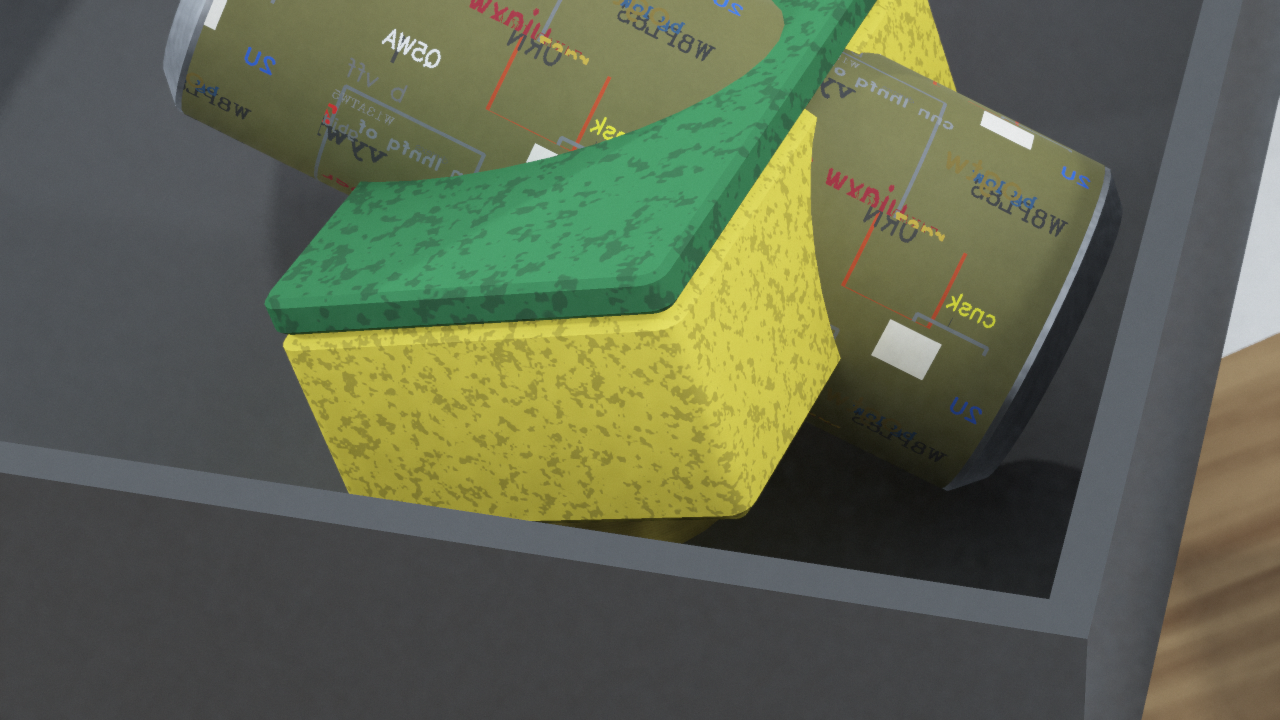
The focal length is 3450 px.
Operator: Is it pixel <9, 100> or pixel <357, 343> that's farther from the camera?
Robot: I'd go with pixel <9, 100>.
Operator: Is it pixel <591, 577> or pixel <930, 115> that's farther from the camera?
Robot: I'd go with pixel <930, 115>.
Operator: Give the depth of pixel <302, 374> relative to the camera. Answer in meters.
Robot: Pixel <302, 374> sits about 0.478 m away.
Operator: What depth does the camera see pixel <1088, 253> at? Answer in meters.
Robot: It's roughly 0.485 m from the lens.
Operator: What's the camera's distance to pixel <611, 529>? Answer in meters.
Robot: It's 0.513 m away.
